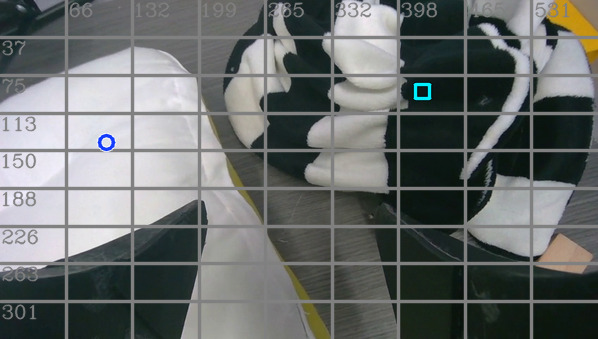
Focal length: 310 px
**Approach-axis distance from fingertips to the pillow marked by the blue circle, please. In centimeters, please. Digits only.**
6.3

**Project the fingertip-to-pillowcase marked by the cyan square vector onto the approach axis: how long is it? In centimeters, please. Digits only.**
7.0

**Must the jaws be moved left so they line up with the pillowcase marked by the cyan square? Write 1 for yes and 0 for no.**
0

